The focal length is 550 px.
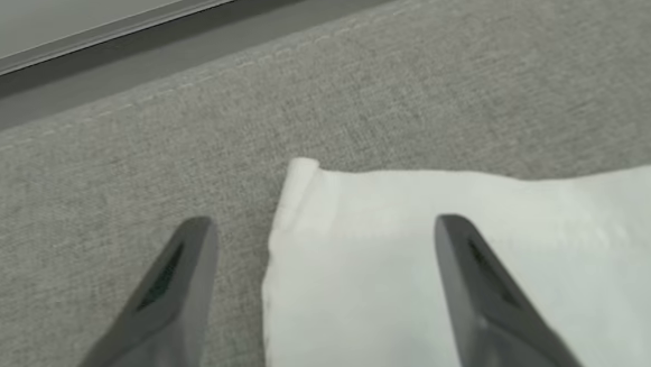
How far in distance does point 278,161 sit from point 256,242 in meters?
0.024

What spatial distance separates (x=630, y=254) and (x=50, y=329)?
0.465 feet

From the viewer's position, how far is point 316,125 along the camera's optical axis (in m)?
0.156

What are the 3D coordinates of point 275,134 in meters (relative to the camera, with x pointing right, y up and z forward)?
(-0.014, 0.014, 0.156)

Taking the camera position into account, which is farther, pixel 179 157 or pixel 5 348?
pixel 179 157

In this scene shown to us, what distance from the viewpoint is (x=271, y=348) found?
0.128 metres

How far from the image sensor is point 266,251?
0.139 m

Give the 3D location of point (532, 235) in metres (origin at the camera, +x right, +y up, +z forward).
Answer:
(0.052, -0.013, 0.136)

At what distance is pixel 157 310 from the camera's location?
0.083 m

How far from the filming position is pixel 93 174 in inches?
6.12

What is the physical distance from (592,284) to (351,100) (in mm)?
80

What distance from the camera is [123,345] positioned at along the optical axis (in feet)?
0.251

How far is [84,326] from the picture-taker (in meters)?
0.133

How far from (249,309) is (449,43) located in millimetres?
98

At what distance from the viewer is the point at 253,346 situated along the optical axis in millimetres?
129

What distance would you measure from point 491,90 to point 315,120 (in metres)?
0.051

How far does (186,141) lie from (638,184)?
121 mm

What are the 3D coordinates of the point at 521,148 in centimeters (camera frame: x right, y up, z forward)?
(5.3, 0.9, 14.5)

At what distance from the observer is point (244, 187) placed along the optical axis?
148mm
